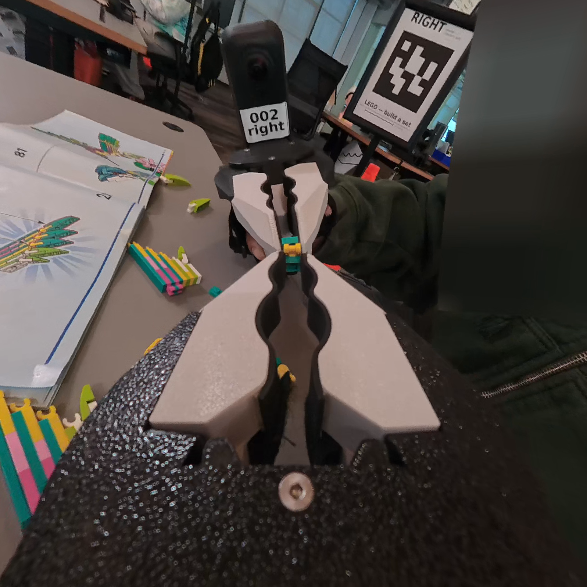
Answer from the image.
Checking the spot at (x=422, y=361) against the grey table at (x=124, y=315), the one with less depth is the spot at (x=422, y=361).
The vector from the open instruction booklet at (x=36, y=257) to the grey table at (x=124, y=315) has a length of 7 centimeters.
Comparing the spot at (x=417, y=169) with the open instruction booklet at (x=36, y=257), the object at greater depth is the spot at (x=417, y=169).
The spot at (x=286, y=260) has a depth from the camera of 15 centimeters.
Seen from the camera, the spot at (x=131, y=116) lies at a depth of 45 centimeters.
